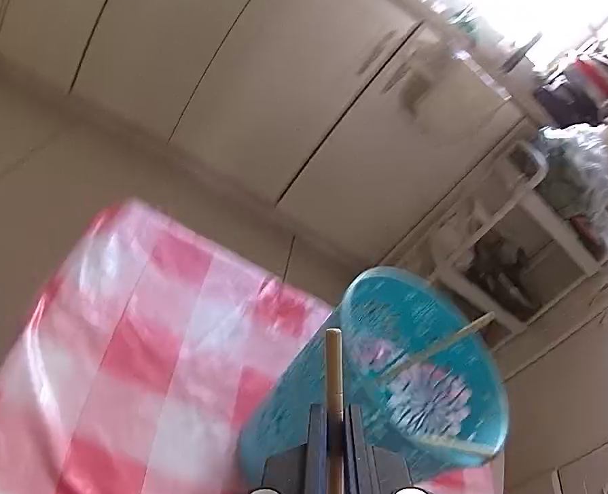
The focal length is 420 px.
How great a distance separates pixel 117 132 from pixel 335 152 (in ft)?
2.135

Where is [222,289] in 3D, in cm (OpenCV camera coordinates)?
(-7.7, 3.8, 38.7)

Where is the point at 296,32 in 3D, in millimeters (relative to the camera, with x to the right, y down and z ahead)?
(-25, -537, 946)

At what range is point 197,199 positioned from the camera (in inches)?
46.44

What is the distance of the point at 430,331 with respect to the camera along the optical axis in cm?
28.4

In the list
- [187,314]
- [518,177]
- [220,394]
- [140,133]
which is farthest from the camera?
[140,133]

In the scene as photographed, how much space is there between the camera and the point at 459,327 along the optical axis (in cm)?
27.7

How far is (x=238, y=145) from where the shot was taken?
114.2 centimetres

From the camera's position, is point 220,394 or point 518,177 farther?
point 518,177

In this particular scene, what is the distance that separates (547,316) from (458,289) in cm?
30.5

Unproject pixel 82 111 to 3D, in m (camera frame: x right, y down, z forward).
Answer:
(-0.675, -0.438, 1.113)

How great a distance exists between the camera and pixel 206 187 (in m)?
1.235

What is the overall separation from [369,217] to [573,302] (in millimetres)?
635

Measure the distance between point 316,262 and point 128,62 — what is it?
829 millimetres

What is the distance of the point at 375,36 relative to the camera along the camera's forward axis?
36.55 inches

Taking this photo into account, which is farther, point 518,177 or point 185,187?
point 185,187

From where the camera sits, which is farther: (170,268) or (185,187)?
(185,187)

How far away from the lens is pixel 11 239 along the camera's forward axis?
2.445 feet

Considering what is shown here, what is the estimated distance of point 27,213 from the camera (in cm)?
81.1

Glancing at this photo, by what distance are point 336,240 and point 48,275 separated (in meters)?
0.821

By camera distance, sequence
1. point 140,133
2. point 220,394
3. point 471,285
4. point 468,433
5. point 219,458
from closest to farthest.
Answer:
point 468,433 → point 219,458 → point 220,394 → point 471,285 → point 140,133

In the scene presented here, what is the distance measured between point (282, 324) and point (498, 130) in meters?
0.904

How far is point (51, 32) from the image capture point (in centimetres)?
95.6
